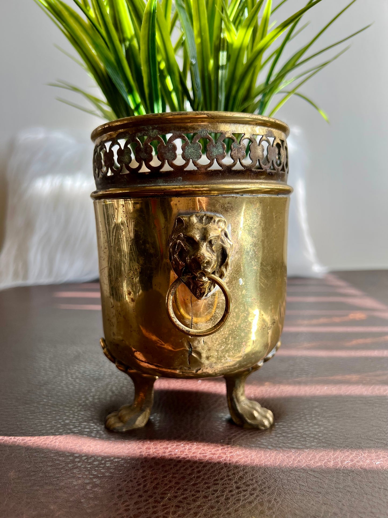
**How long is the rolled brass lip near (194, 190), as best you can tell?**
4.1 inches

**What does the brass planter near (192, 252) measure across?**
3.9 inches

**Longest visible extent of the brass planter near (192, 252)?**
6.7 inches

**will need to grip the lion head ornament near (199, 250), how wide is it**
1.2 inches

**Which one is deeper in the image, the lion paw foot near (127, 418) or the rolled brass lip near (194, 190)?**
the lion paw foot

